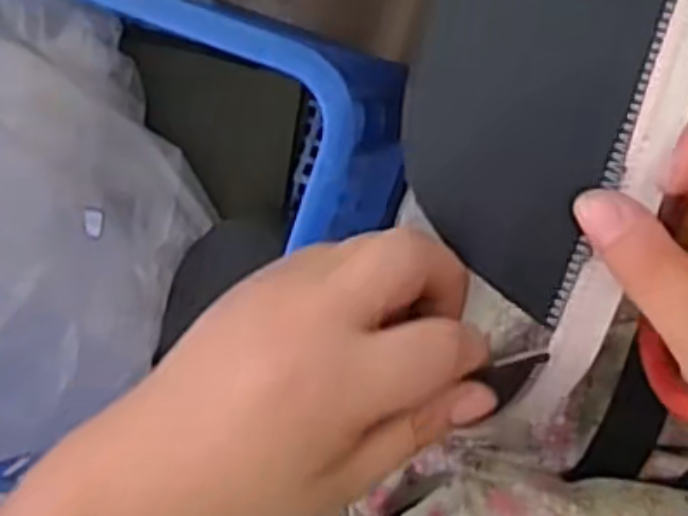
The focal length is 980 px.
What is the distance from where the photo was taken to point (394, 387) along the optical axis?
294 mm

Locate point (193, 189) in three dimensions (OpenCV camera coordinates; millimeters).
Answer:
(-118, -55, 788)

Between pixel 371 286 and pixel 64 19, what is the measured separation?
54.8cm

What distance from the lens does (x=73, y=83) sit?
0.781 meters

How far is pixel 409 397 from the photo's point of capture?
0.296m

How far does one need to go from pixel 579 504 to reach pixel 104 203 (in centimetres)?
54.4

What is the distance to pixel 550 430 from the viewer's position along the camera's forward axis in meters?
0.455

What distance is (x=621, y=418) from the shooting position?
0.405m

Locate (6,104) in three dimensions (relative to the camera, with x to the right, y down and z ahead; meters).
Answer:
(-0.263, -0.122, 0.787)

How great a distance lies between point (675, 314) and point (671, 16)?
90 mm

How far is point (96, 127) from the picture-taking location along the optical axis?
78.4 centimetres

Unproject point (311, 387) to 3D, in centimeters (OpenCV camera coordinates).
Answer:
(-0.9, 3.7, 29.0)

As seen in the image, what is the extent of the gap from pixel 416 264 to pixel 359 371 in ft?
0.124

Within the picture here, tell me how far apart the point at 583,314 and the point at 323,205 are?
210 mm

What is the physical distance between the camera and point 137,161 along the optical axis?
788 mm

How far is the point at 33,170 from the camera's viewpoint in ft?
2.333

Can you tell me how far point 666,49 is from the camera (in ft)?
0.936
